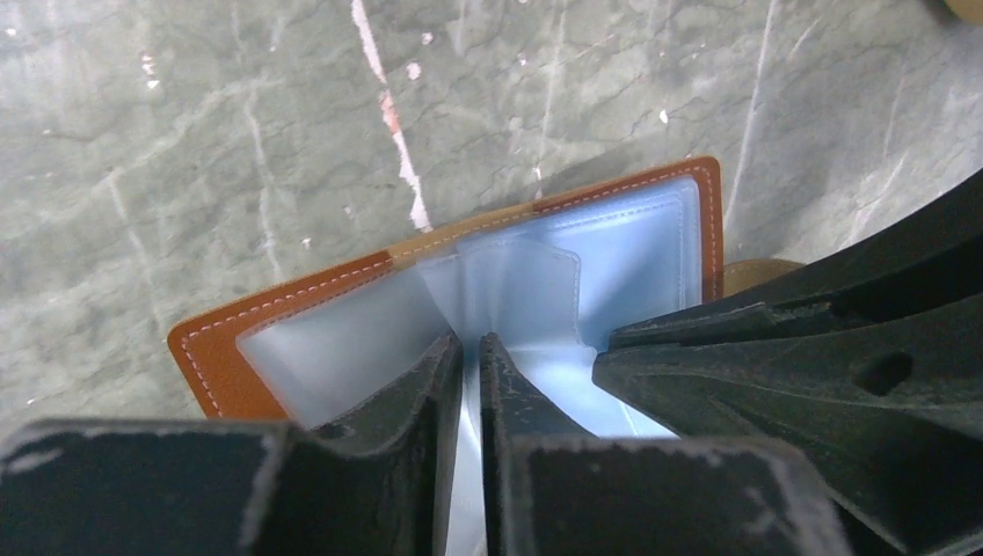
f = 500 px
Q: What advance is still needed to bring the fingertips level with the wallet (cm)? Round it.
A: 2 cm
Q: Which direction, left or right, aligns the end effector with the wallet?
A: Right
